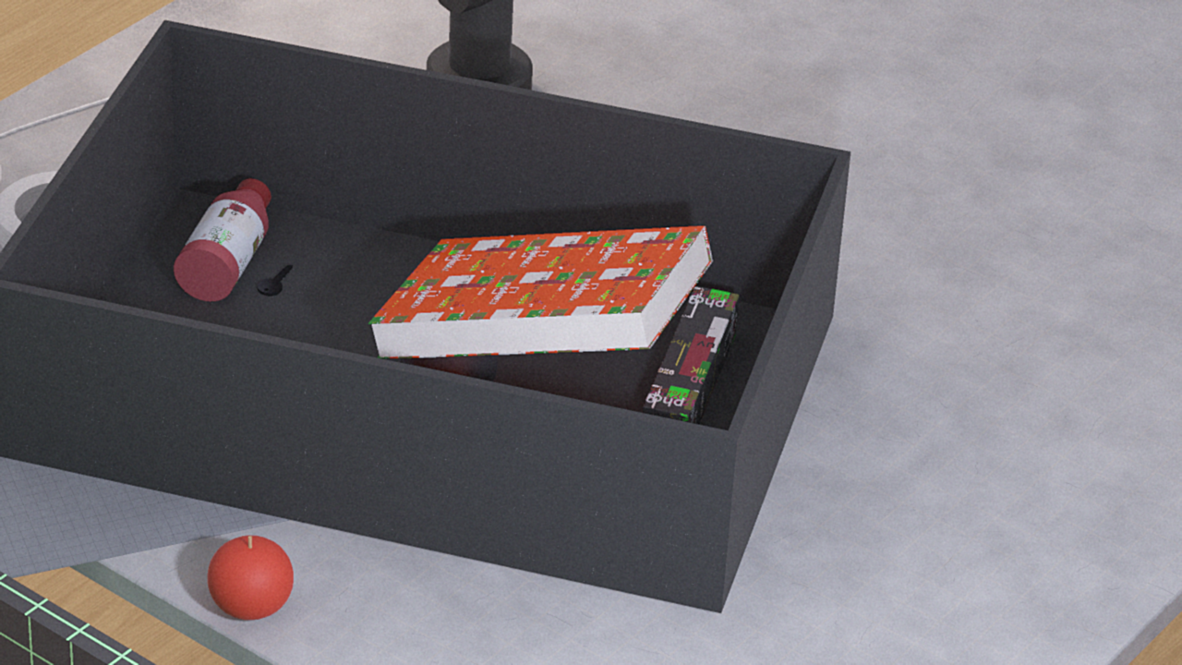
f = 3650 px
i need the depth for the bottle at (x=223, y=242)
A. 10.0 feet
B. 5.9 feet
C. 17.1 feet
A
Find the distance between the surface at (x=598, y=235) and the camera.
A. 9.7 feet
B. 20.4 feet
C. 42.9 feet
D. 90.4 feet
A
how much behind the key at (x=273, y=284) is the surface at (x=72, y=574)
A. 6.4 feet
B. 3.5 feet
B
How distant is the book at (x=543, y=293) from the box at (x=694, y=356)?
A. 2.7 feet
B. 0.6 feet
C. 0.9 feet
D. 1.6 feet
B
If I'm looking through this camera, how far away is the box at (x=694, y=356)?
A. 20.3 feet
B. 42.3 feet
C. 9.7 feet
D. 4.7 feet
C
